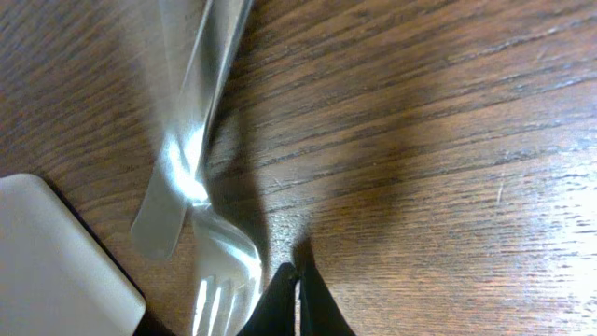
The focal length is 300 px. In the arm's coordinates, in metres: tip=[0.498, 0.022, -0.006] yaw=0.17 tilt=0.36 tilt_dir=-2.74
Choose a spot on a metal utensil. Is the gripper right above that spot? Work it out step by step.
Metal utensil: at (210, 38)
Where the gripper would land: (298, 271)
Gap right in the image ≈ -0.022 m
Gap up in the image ≈ 0.069 m
Image right, in the arm's axes = (cos(yaw), sin(yaw)) = (cos(0.17), sin(0.17)) = (0.986, 0.169)
Image up, in the arm's axes = (-sin(yaw), cos(yaw)) = (-0.169, 0.986)
Move = gap right × image right + gap up × image up = -0.022 × (0.986, 0.169) + 0.069 × (-0.169, 0.986) = (-0.033, 0.064) m
Goal = tip + move = (0.498, 0.022) + (-0.033, 0.064) = (0.465, 0.086) m
Length of the move = √((-0.033)² + 0.064²) = 0.072 m
Lined up (within 0.02 m)? 0.072 ≥ 0.02, so no
